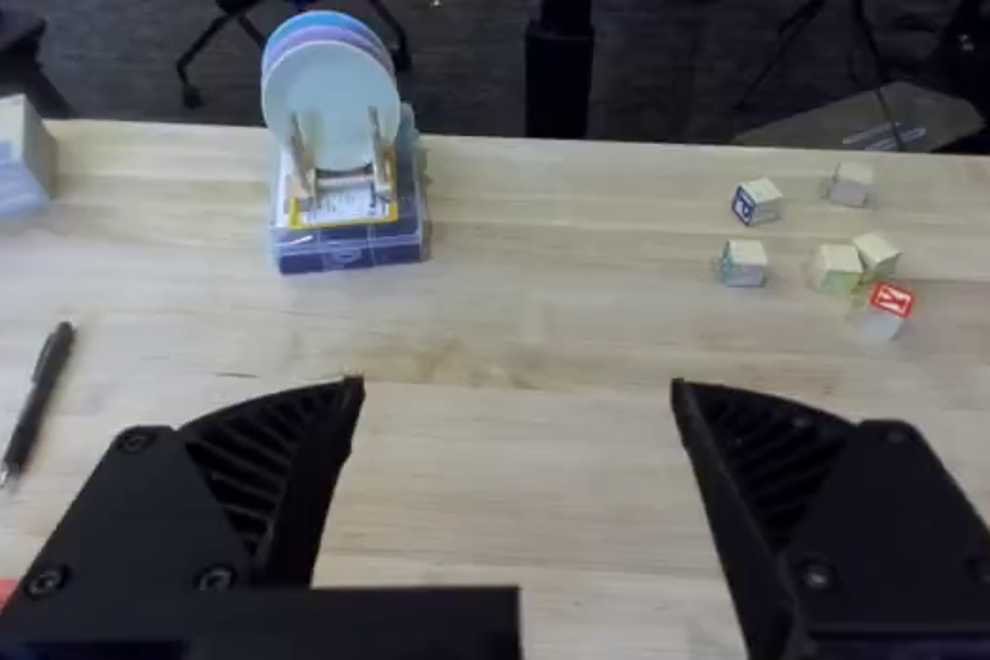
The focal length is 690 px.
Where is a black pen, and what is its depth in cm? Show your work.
Position in the image: (55, 352)
Edge pixels: (2, 487), (67, 324)
Size in the image = sqrt((67 - 2)^2 + (487 - 324)^2) = 175 px
Physical size ≈ 13.8 cm
Depth = focal length * physical size / size in the image = 690 * 13.8 / 175 = 54.4 cm
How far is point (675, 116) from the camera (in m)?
2.200
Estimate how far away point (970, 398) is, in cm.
53.5
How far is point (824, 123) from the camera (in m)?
2.086
